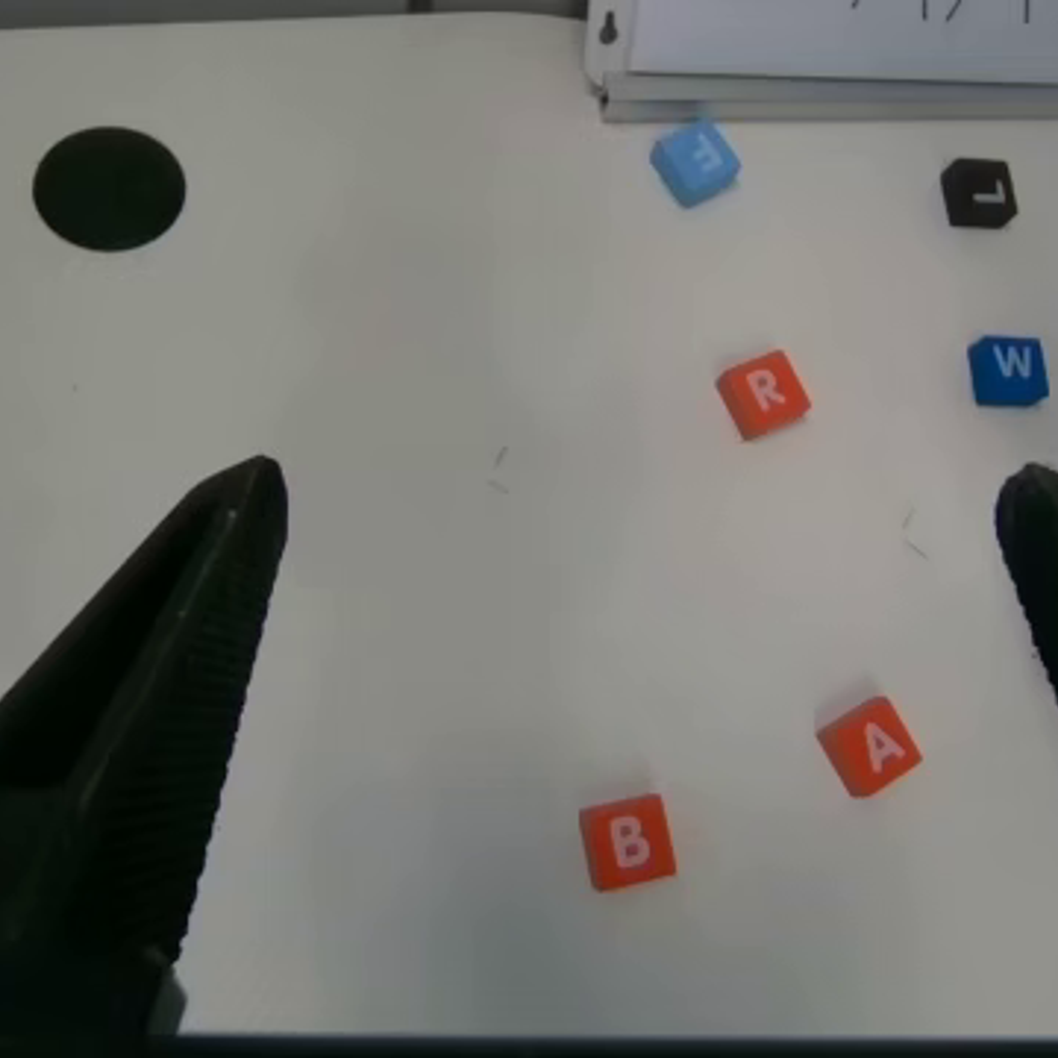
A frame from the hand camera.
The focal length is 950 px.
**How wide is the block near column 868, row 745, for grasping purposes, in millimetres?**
32 millimetres or so.

